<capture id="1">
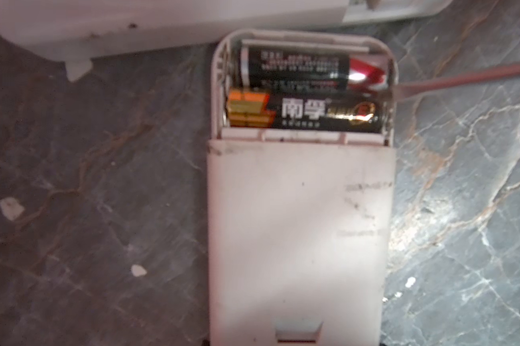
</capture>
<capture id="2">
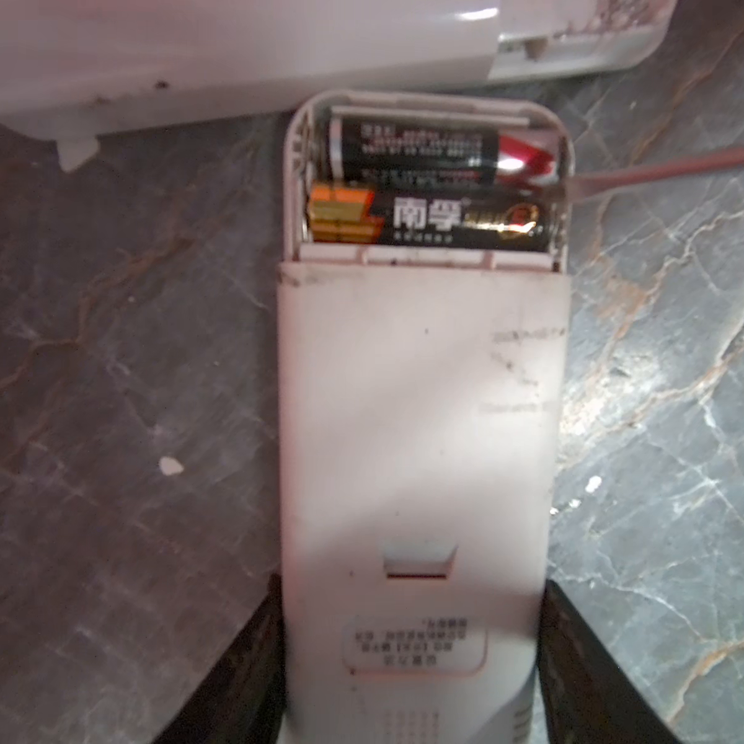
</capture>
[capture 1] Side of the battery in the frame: right.
